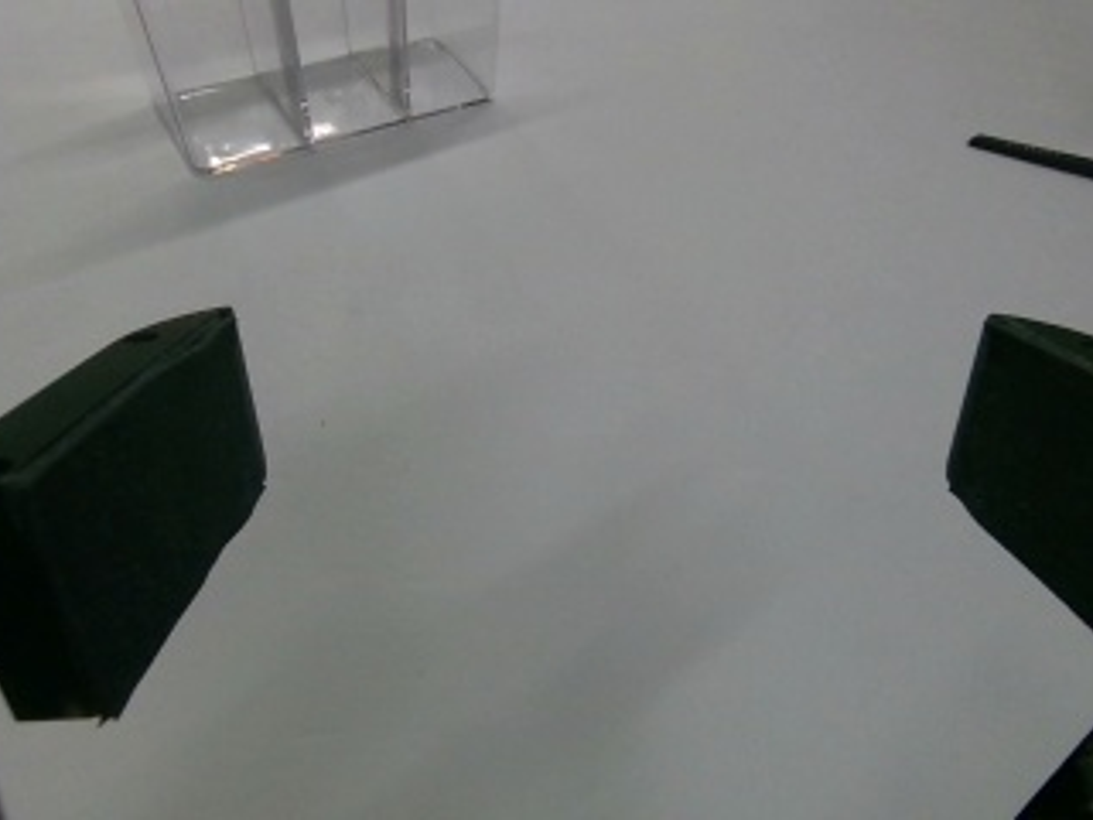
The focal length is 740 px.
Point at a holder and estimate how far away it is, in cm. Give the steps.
Pixel: (285, 76)
Edges: (151, 87), (490, 87)
Apparent size = 490 - 151 = 339 px
Physical size ≈ 12.8 cm
Distance = focal length * physical size / apparent size = 740 * 12.8 / 339 = 27.9 cm
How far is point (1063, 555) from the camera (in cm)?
7.4
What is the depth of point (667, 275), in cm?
26.2
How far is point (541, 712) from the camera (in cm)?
16.6
